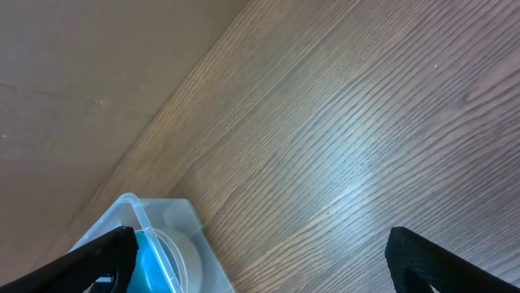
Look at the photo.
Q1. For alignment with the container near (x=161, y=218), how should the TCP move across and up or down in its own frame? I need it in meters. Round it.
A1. Left: 0.18 m, down: 0.25 m.

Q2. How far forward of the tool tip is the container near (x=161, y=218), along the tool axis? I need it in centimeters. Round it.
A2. 31 cm.

